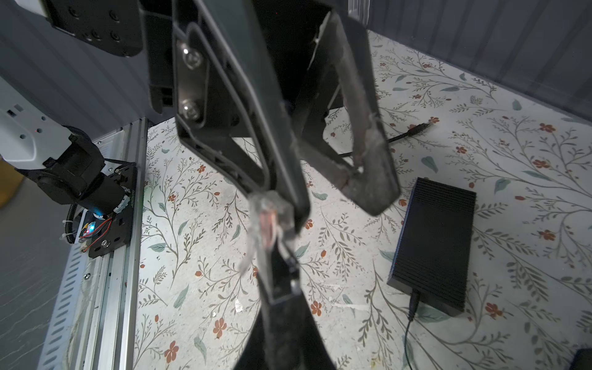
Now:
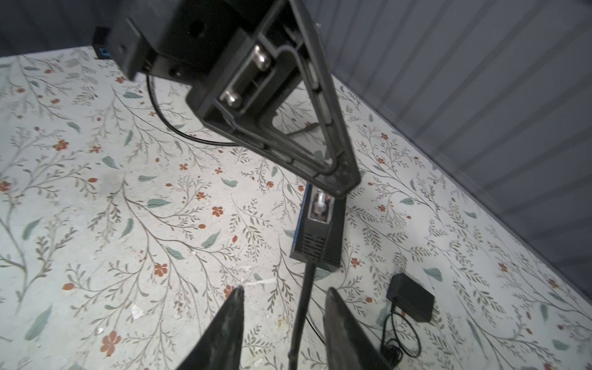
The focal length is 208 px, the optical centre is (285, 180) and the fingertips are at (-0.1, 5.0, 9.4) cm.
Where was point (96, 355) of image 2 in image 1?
[210, 334]
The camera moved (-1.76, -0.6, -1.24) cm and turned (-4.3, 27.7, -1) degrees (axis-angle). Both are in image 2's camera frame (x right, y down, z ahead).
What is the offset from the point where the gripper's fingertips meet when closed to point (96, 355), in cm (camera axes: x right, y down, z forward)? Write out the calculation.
In image 1: (210, 334)
Lens distortion: small
Corrected for the turn = (210, 334) rotated by (4.3, -27.7, 1) degrees = (65, 360)
Disparity in x = 65 - 96 = -31 px
Pixels from centre = 65 - 285 = -220 px
Depth = (focal length × move right - pixels from centre × move ahead) / disparity = (208 × (-1.76) - (-220) × (-1.24)) / (-31) = (-366.08 - 272.8) / (-31) = -638.88 / (-31) = 20.6 cm
Right of the camera ≈ -18.8 cm
Down from the camera ≈ 16.3 cm
From the fingertips = (right, down, depth) - fingertips = (-18.8, 16.3, 20.6) - (-0.1, 5.0, 9.4) = (-18.7, 11.3, 11.2) cm
Between the fingers? no
